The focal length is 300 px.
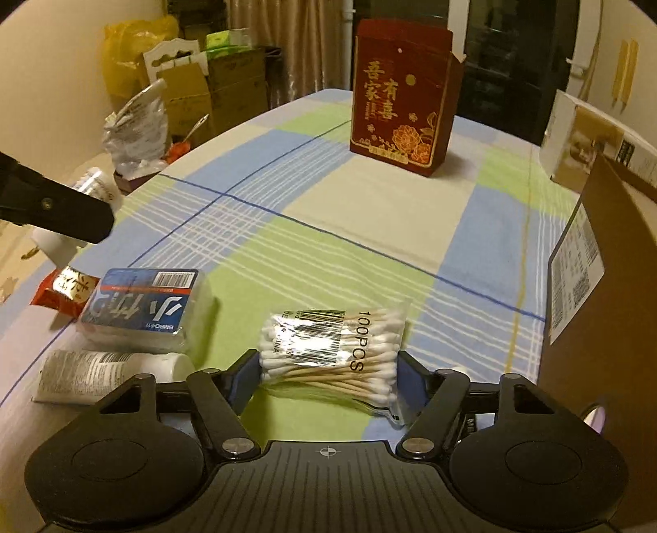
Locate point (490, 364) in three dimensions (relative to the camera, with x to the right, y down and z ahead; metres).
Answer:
(0.103, 0.051, 0.170)

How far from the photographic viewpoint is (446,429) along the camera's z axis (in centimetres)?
6.2

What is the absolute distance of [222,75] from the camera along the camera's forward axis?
2.839ft

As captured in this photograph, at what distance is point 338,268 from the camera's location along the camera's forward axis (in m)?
0.22

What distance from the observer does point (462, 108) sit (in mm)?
1357

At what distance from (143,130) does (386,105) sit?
0.94 metres

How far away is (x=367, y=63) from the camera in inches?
10.44

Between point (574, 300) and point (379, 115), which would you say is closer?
point (574, 300)

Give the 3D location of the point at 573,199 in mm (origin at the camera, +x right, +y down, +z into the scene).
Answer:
(349, -121, 321)

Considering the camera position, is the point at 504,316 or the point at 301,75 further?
the point at 301,75

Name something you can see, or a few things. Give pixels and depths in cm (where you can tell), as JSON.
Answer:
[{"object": "cotton swab pack", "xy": [334, 348], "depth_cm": 13.6}, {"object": "brown box", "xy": [607, 295]}, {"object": "checked tablecloth", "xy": [328, 229], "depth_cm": 25.4}]

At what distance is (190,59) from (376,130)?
0.95m

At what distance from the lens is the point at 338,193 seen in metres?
0.29

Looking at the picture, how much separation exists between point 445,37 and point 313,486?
0.33 m

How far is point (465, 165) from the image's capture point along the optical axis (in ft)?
1.15

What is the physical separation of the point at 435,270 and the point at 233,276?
0.495ft

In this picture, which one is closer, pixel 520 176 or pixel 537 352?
pixel 537 352

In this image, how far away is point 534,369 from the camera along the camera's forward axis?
165 millimetres
